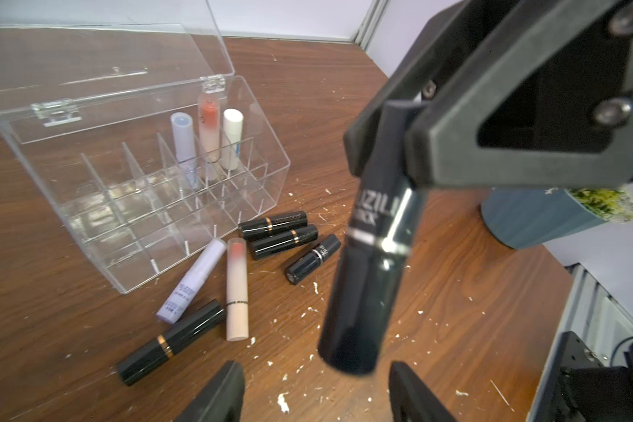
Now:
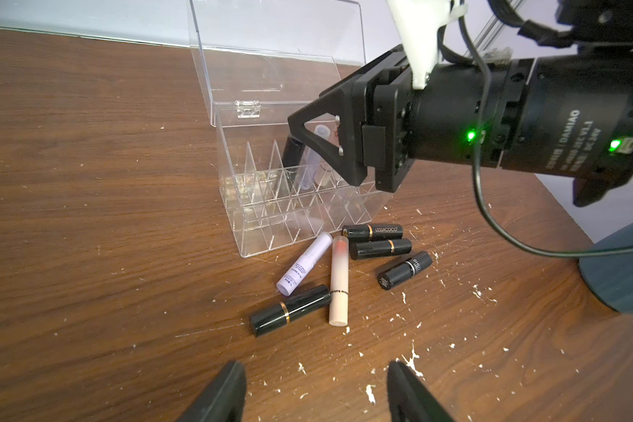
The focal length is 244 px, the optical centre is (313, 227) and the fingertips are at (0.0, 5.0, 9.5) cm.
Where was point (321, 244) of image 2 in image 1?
[212, 253]
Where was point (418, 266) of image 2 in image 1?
[326, 252]
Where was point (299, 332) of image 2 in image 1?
[192, 361]
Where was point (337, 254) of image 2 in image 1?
[232, 259]
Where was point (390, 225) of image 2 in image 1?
[293, 213]
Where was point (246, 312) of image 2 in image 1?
[117, 358]
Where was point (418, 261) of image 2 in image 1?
[325, 247]
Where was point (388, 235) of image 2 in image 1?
[292, 225]
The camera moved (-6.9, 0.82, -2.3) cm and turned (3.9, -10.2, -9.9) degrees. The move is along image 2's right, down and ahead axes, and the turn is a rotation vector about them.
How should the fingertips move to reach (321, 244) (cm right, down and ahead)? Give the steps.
In image 1: (212, 253)
Lens distortion: small
Corrected for the turn = (212, 253) rotated by (-3.9, 10.2, 9.9) degrees = (255, 255)
Disparity in x = 255 - 321 = -66 px
Pixels from centre = 255 - 313 = -58 px
Depth = (focal length · move right - pixels from centre · move ahead) / disparity = (244 · (-6.9) - (-58) · (-2.3)) / (-66) = (-1683.6 - 133.4) / (-66) = -1817 / (-66) = 27.5 cm
Right of the camera = (x - centre x) · depth / focal length = (321 - 313) · 27.5 / 244 = 0.9 cm
Down from the camera = (y - centre y) · depth / focal length = (244 - 227) · 27.5 / 244 = 1.9 cm
Offset = (right, down, depth) - fingertips = (0.9, 1.9, 27.5) - (0.0, 5.0, 9.5) = (0.9, -3.1, 18.0) cm
Between the fingers? no
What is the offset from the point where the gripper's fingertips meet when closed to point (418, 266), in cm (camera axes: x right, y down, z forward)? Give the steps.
In image 1: (326, 252)
Lens distortion: small
Corrected for the turn = (326, 252) rotated by (-3.9, 10.2, 9.9) degrees = (364, 275)
Disparity in x = 364 - 418 = -54 px
Pixels from centre = 364 - 313 = 51 px
Depth = (focal length · move right - pixels from centre · move ahead) / disparity = (244 · (-6.9) - 51 · (-2.3)) / (-54) = (-1683.6 - (-117.3)) / (-54) = -1566.3 / (-54) = 29.0 cm
Right of the camera ≈ 12.5 cm
Down from the camera ≈ 4.3 cm
Offset = (right, down, depth) - fingertips = (12.5, 4.3, 29.0) - (0.0, 5.0, 9.5) = (12.5, -0.7, 19.5) cm
Between the fingers? no
